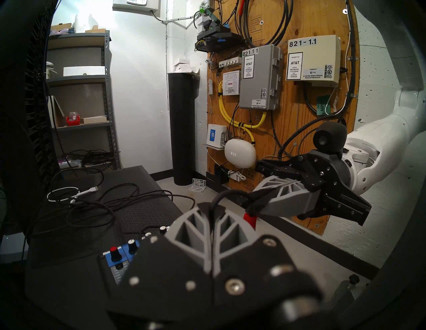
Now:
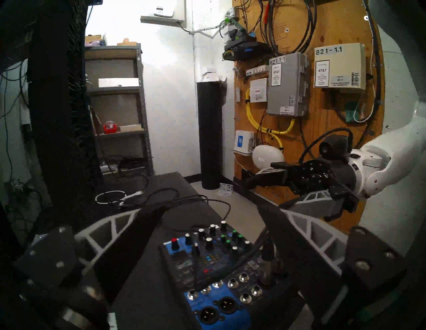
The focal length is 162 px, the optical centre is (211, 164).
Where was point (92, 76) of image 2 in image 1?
[58, 65]
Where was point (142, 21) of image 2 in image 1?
[114, 8]
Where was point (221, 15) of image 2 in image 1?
[196, 5]
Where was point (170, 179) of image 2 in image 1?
[131, 173]
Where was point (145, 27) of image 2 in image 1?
[117, 15]
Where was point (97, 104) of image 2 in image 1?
[60, 94]
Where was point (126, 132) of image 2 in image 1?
[89, 125]
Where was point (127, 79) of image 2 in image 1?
[93, 67]
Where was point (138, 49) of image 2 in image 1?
[106, 36]
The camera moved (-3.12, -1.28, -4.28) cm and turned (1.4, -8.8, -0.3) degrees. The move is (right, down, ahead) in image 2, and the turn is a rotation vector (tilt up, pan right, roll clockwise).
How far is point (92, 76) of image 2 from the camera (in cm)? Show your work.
Match in image 1: (58, 65)
Lens distortion: too large to triangulate
Estimated depth ~ 131.0 cm
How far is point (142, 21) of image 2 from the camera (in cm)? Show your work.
Match in image 1: (114, 8)
Lens distortion: too large to triangulate
Estimated depth ~ 138.7 cm
